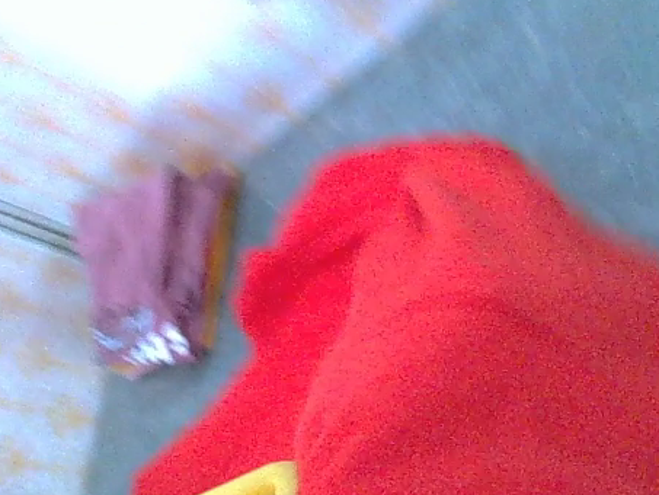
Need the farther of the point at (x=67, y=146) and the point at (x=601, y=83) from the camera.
The point at (x=67, y=146).

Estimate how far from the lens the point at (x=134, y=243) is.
24.6 inches.

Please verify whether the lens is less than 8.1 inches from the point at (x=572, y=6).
Nope.

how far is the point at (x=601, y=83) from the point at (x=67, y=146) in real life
24.3 inches.

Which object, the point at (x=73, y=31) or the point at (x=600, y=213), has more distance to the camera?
The point at (x=73, y=31).

